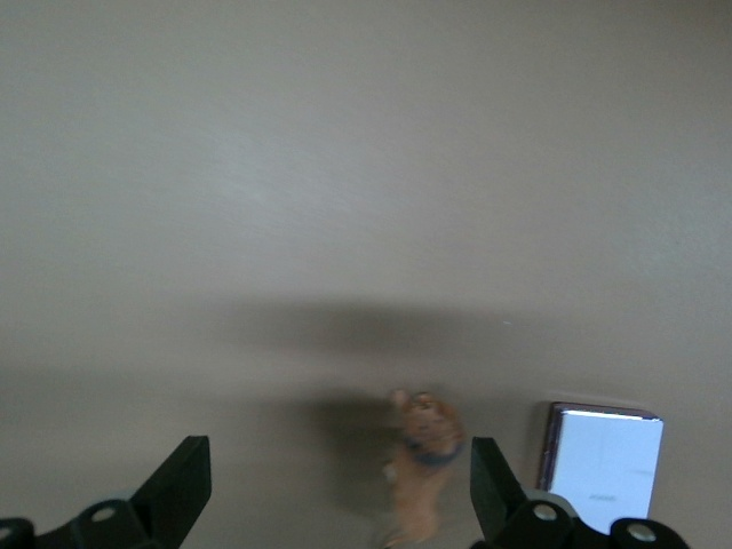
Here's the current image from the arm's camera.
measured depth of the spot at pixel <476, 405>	29.9 cm
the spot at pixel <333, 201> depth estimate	28.3 cm
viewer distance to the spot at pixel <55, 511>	28.4 cm
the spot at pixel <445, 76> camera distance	28.2 cm
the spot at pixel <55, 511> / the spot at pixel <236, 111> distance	28.1 cm
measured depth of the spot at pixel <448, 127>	28.4 cm
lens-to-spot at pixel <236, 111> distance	27.4 cm
